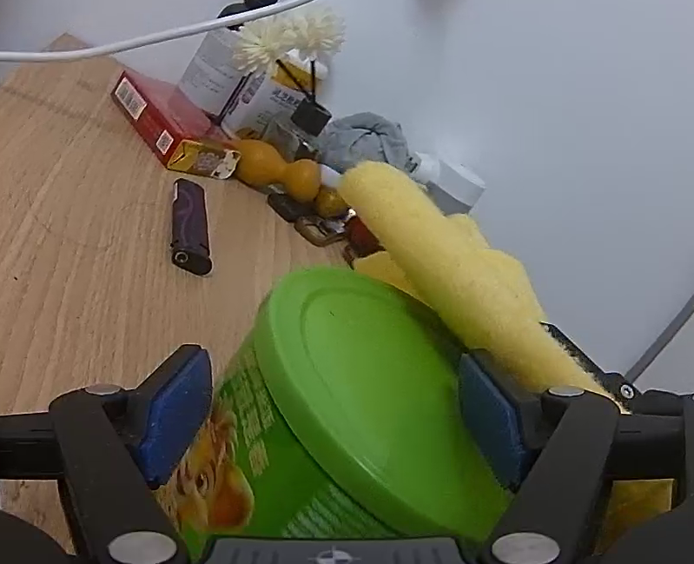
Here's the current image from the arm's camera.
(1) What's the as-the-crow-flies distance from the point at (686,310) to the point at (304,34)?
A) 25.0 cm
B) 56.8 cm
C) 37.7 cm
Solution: B
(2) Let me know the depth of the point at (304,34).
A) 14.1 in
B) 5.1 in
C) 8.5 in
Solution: A
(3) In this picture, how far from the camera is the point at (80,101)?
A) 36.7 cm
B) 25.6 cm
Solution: A
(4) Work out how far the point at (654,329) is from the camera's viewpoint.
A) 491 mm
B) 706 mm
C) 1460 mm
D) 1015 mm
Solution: B
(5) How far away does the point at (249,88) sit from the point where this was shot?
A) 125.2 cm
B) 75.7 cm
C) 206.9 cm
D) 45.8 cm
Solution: D
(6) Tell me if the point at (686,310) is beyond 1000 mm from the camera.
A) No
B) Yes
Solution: A
